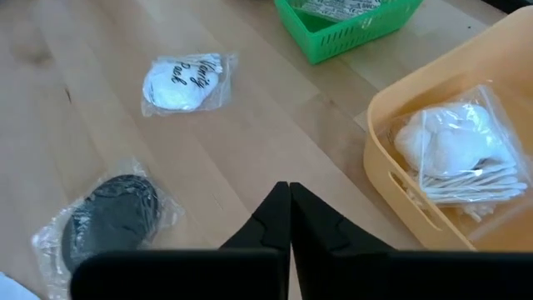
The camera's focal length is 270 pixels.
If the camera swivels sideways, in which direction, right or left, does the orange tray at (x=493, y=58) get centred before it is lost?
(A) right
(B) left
A
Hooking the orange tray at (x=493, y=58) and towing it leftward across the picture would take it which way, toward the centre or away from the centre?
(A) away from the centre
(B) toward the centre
B
